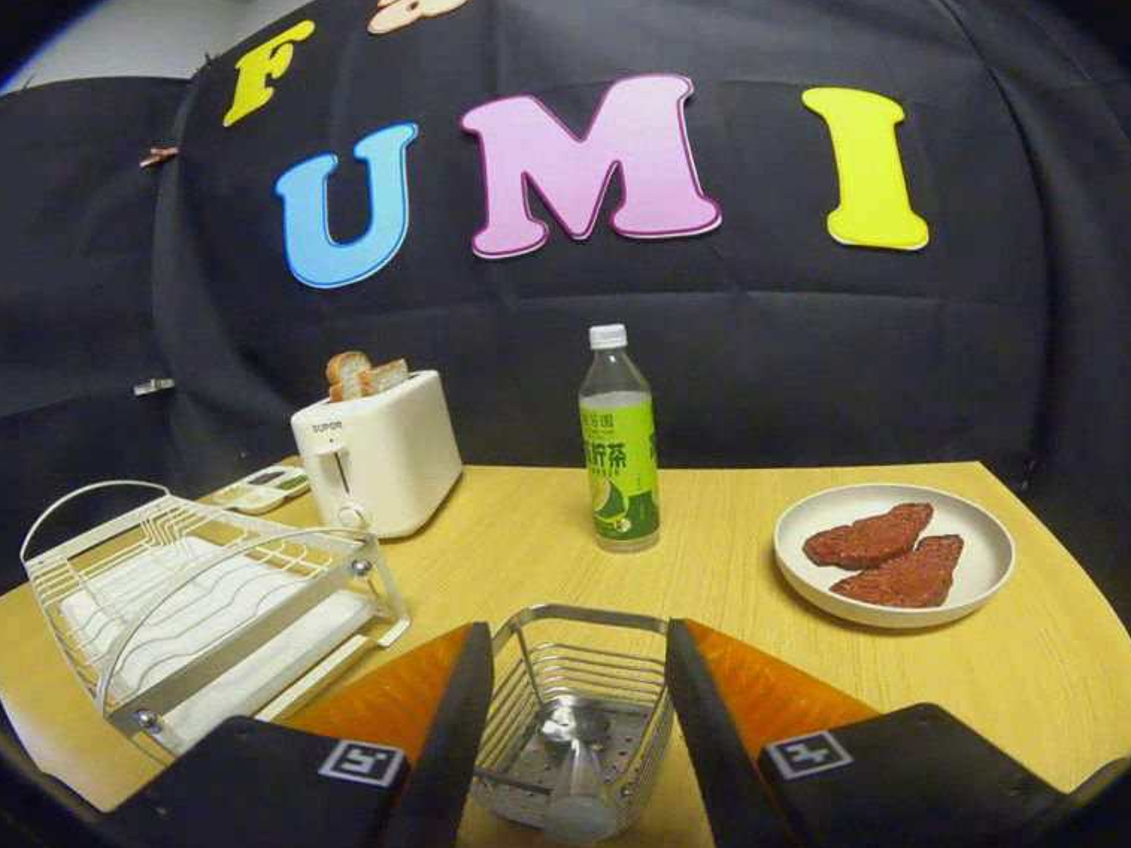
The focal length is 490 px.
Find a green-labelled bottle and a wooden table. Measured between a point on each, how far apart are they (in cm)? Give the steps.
Green-labelled bottle: at (616, 451), depth ≈ 39.1 cm
Wooden table: at (718, 535), depth ≈ 42.7 cm
Gap in the image plane ≈ 13.2 cm
Depth gap = 42.7 - 39.1 = 3.6 cm
Straight-line distance = sqrt(gap in the image plane^2 + depth gap^2) = sqrt(13.2^2 + 3.6^2) = 13.7 cm
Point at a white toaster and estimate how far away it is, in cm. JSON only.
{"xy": [378, 460], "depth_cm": 45.5}
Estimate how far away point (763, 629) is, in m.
0.292
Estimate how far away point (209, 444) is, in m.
0.901
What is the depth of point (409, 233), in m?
0.664
